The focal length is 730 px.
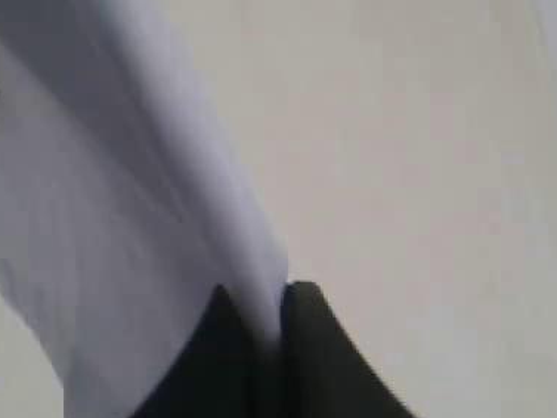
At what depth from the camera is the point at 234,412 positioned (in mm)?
81

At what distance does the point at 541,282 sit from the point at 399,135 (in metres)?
0.177

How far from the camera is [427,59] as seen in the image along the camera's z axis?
0.493 metres

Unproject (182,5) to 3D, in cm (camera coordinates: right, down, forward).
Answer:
(-5.4, -11.4, 39.9)

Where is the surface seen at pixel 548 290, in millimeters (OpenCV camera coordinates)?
(206, 61, 574)

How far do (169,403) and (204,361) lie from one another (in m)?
0.010

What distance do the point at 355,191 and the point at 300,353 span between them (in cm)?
38.4

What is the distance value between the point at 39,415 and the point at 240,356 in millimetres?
329

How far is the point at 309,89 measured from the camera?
44.8 cm

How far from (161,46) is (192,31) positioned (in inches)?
0.82

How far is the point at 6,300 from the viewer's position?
372mm

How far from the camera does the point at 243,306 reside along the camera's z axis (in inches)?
4.22

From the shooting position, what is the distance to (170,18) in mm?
396

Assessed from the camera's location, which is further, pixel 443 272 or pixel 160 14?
pixel 443 272

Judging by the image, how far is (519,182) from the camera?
54.8 cm

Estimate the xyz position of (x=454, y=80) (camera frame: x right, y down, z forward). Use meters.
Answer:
(0.123, -0.090, 0.507)

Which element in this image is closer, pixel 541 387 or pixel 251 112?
pixel 251 112

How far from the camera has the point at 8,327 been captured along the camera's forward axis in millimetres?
373

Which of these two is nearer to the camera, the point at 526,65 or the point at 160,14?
the point at 160,14

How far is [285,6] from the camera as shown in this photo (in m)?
0.433

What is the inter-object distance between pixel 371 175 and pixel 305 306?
0.378 metres
